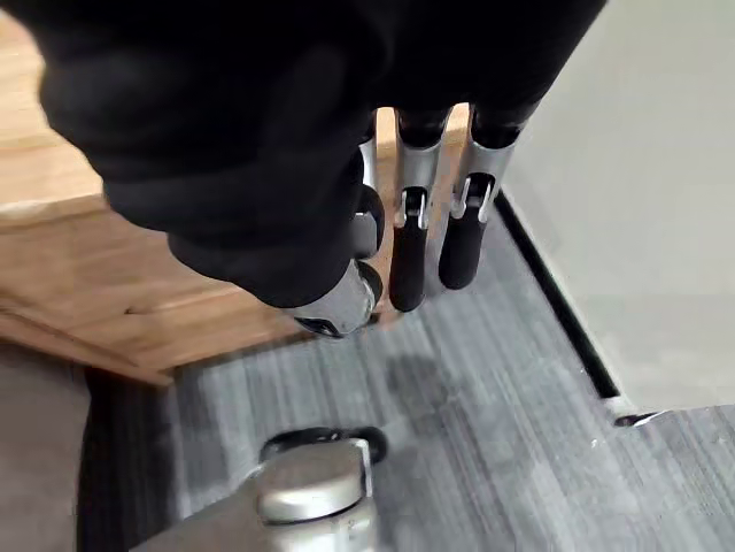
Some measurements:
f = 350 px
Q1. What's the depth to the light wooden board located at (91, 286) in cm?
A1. Its depth is about 31.3 centimetres.

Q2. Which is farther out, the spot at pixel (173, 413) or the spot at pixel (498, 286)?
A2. I'd go with the spot at pixel (498, 286).

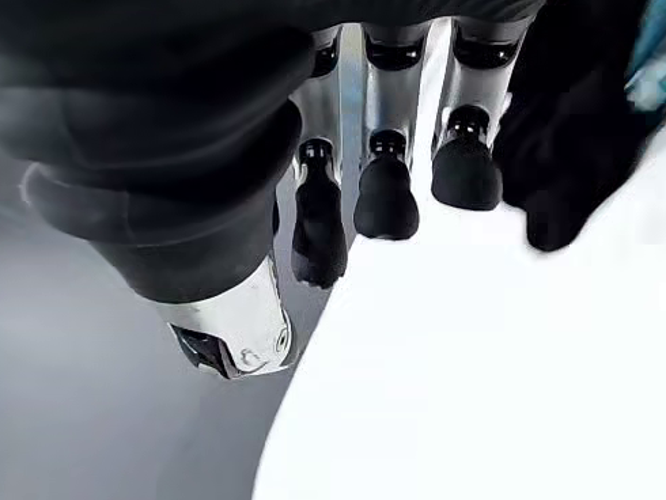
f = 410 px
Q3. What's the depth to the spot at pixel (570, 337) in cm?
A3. Its depth is about 15.9 centimetres.

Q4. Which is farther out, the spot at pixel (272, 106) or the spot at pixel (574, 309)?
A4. I'd go with the spot at pixel (574, 309).

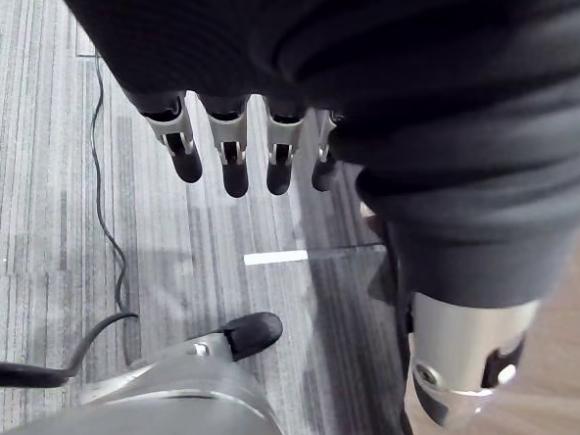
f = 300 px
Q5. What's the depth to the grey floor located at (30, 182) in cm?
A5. Its depth is about 56.8 centimetres.

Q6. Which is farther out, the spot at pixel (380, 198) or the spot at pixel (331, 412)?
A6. I'd go with the spot at pixel (331, 412).

